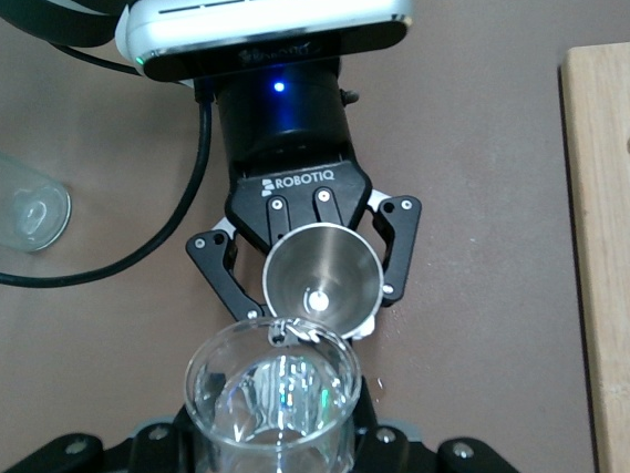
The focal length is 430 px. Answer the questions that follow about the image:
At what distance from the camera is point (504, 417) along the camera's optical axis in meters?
0.266

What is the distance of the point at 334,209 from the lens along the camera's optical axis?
0.625 feet

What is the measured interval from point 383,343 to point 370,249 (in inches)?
5.87

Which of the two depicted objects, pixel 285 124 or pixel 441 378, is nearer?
pixel 285 124

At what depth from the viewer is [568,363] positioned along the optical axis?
26.7cm

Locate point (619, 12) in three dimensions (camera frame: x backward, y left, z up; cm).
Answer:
(-32.2, -22.9, 16.8)

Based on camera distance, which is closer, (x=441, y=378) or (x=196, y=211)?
(x=441, y=378)

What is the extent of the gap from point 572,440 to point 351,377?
0.206 metres

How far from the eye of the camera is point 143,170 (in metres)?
0.376

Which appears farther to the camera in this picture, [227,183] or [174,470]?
[227,183]

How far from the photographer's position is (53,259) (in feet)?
1.216

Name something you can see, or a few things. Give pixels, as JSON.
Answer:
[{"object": "glass", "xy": [272, 402]}]

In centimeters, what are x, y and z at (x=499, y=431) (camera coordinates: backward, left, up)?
(-26.5, -11.6, -12.2)

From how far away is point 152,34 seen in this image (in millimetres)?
152

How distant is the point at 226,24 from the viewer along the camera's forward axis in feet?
0.507

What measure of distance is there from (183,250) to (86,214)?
0.104 metres

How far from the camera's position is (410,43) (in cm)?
35.4
